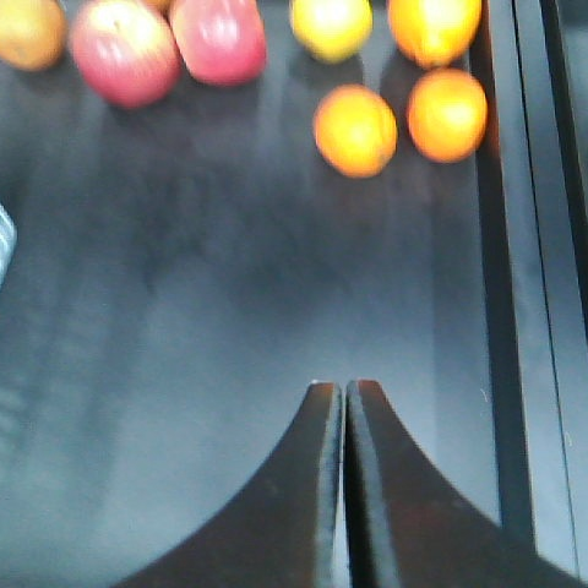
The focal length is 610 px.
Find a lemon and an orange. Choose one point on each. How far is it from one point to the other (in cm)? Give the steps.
Lemon: pixel (333, 30), depth ≈ 59.5 cm
Orange: pixel (355, 125), depth ≈ 53.2 cm
Gap in the image plane ≈ 11.0 cm
Depth gap = 59.5 − 53.2 = 6.3 cm
Distance = √(gap in the image plane² + depth gap²) = √(11.0² + 6.3²) = 12.7 cm
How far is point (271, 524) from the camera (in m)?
0.070
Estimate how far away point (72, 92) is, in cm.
61.7
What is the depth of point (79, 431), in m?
0.466
